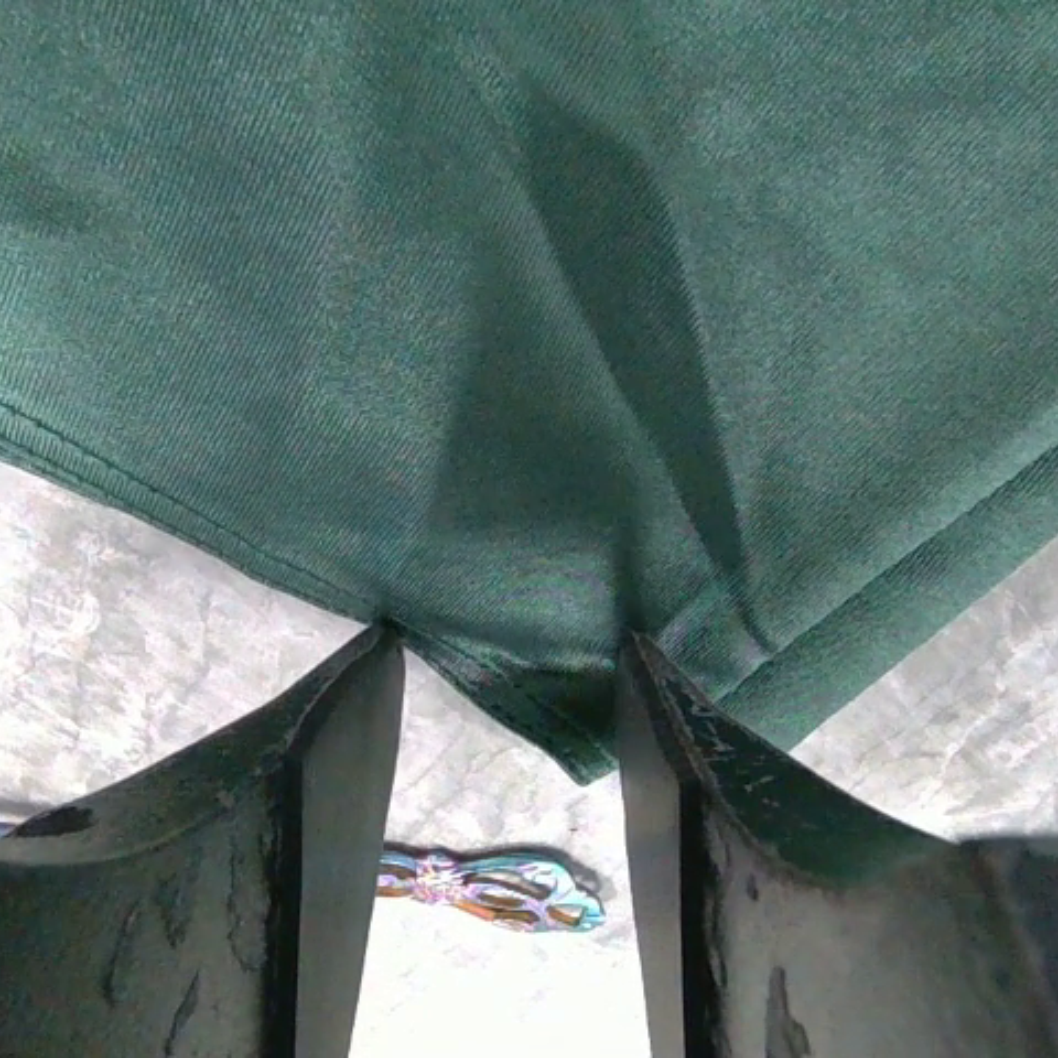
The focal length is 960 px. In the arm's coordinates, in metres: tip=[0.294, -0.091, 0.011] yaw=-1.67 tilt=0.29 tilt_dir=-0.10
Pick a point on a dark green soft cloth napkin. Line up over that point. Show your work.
Dark green soft cloth napkin: pixel (596, 318)
Going straight down, the gripper lands at: (505, 636)
Error right in the picture ~ 0.013 m
Error up in the picture ~ 0.054 m
Picture right, in the arm's axes = (cos(yaw), sin(yaw)) = (cos(-1.67), sin(-1.67)) = (-0.099, -0.995)
Picture up, in the arm's axes = (-sin(yaw), cos(yaw)) = (0.995, -0.099)
Move = error right * picture right + error up * picture up = 0.013 * (-0.099, -0.995) + 0.054 * (0.995, -0.099) = (0.052, -0.018) m
Goal = tip + move = (0.294, -0.091) + (0.052, -0.018) = (0.346, -0.109) m
Distance to move = sqrt(0.052**2 + (-0.018)**2) = 0.055 m
Lined up before the move (within 0.02 m)? 0.055 >= 0.02, so no
